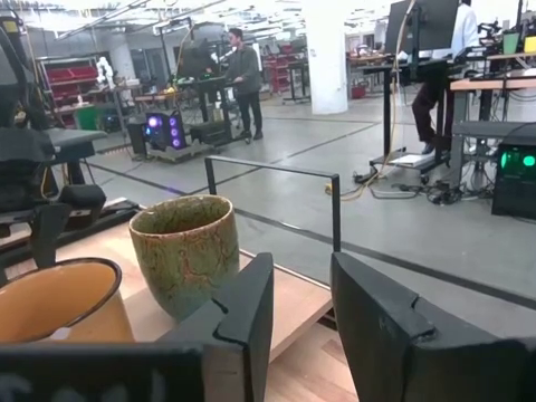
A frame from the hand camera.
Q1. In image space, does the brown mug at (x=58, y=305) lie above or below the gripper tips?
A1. The brown mug at (x=58, y=305) appears below the gripper tips in the camera image.

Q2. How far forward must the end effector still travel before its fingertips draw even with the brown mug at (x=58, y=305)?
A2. It's 17.7 centimeters.

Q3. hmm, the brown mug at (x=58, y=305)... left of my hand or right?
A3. Left, as far as I can tell.

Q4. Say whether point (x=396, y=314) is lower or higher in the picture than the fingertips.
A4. In the picture, point (x=396, y=314) appears lower than the fingertips.

